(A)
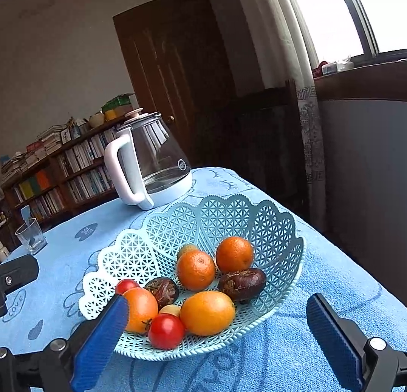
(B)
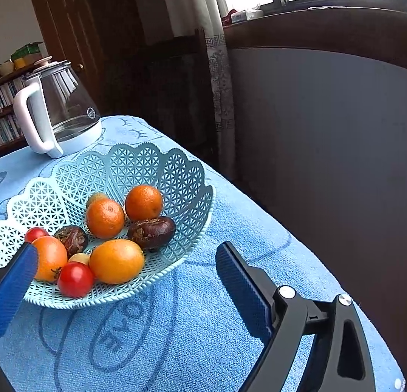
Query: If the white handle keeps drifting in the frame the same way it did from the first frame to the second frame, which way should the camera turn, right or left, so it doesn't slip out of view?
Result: left
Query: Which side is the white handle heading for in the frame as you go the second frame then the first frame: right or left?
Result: right
